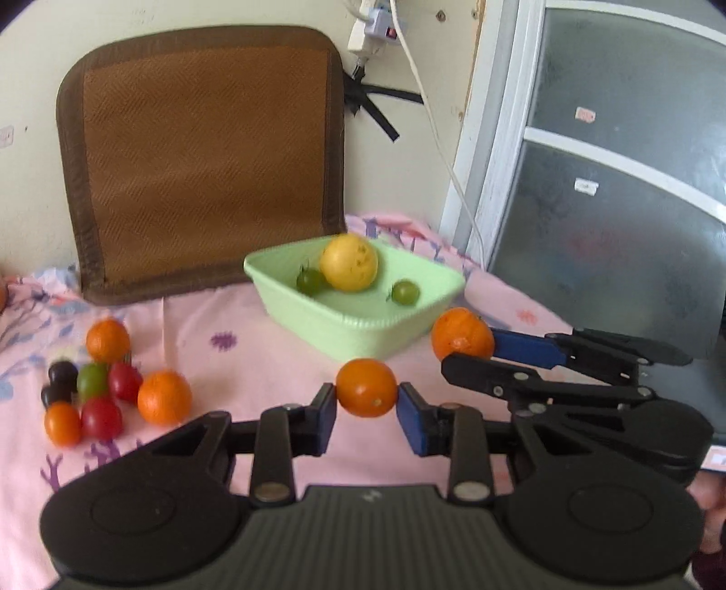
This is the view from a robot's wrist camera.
For the yellow fruit seen at (349, 261), the width is 6.4 cm.
